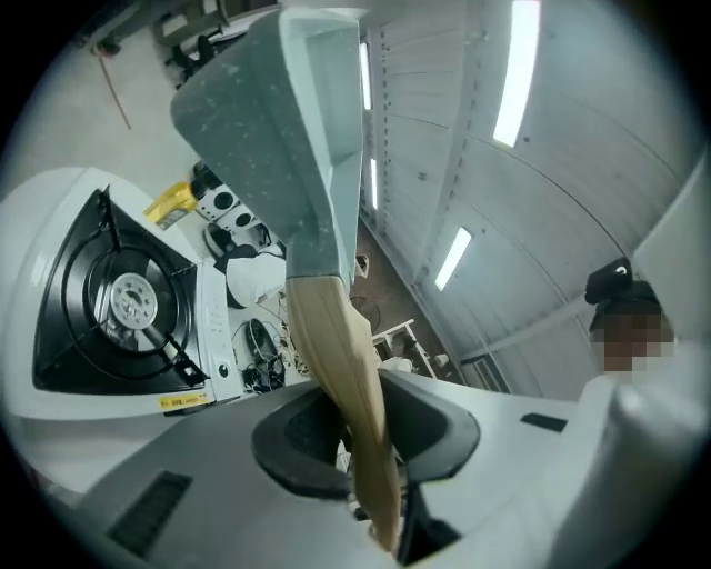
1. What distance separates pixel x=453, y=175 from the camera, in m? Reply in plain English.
About 1.73 meters from the camera.
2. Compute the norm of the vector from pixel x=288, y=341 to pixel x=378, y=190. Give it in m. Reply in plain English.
It comes to 3.57 meters.
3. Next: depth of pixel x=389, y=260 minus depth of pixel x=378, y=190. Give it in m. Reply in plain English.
by 0.66 meters
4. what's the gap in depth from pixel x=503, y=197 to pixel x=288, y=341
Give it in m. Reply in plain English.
I'd say 0.92 meters.
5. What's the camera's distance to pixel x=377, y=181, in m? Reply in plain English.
Approximately 3.29 meters.
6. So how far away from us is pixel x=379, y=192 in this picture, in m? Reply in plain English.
It's roughly 3.63 meters from the lens.
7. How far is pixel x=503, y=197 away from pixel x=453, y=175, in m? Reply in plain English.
My estimate is 0.73 meters.
